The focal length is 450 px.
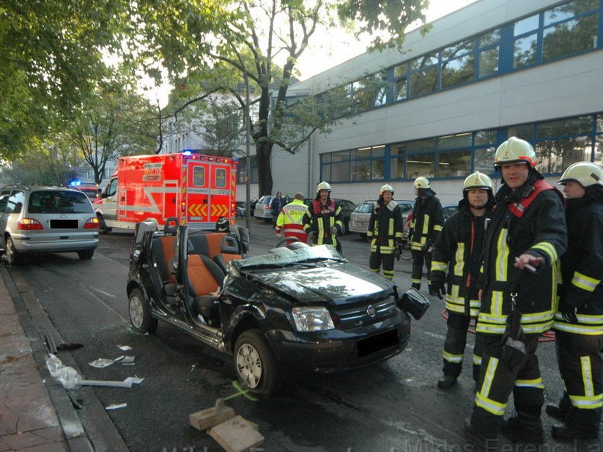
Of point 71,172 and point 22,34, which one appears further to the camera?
point 71,172

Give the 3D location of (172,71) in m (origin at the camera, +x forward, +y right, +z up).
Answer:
(9.06, -2.62, 3.13)

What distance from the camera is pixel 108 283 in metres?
8.17

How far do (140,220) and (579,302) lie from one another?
1292 centimetres

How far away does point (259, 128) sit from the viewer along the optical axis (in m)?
23.9

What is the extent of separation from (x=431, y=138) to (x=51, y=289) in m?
17.0

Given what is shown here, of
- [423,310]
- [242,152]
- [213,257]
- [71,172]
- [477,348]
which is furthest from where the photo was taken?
[71,172]

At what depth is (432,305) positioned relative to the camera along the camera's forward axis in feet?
21.8

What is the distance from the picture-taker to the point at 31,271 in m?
9.20

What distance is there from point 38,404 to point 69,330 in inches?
87.1

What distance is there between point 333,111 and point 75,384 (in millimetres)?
20870

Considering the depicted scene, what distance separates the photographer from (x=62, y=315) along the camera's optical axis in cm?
606

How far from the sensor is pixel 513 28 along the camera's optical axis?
16.8 m

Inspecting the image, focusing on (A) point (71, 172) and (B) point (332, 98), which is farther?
(A) point (71, 172)

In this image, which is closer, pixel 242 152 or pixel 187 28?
pixel 187 28

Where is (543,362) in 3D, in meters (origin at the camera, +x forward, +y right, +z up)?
(4.38, 2.39, -1.35)

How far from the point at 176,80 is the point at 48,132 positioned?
59.7ft

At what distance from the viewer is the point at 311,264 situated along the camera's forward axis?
13.9 ft

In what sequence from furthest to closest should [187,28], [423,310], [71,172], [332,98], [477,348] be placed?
1. [71,172]
2. [332,98]
3. [187,28]
4. [423,310]
5. [477,348]

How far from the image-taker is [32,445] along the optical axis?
2.82 metres

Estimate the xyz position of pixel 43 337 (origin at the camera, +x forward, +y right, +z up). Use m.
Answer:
(5.00, -2.91, -1.26)

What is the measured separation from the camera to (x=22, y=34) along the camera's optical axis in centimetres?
829

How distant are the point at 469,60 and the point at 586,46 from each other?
4.72 m
